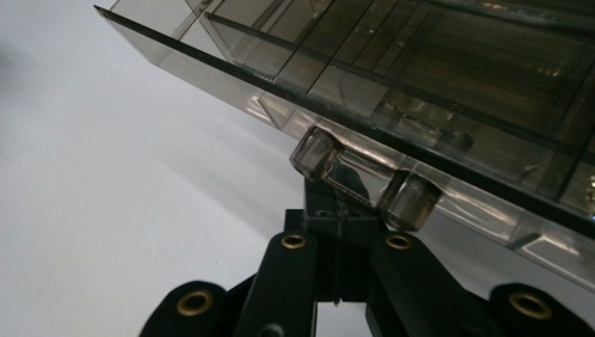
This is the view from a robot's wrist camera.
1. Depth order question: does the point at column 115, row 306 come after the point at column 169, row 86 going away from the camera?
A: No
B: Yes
A
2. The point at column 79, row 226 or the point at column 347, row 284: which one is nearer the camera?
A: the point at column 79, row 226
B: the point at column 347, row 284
B
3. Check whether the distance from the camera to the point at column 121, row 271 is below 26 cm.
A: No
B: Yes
B
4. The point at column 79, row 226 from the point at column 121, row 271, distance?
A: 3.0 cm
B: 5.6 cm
B
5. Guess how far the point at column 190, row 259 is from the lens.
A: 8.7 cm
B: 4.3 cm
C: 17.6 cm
C
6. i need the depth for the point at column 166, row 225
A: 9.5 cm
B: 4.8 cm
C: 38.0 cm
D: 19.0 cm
D
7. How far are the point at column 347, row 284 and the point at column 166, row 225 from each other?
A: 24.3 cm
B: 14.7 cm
B
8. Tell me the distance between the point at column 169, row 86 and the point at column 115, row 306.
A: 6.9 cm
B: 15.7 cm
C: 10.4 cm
B
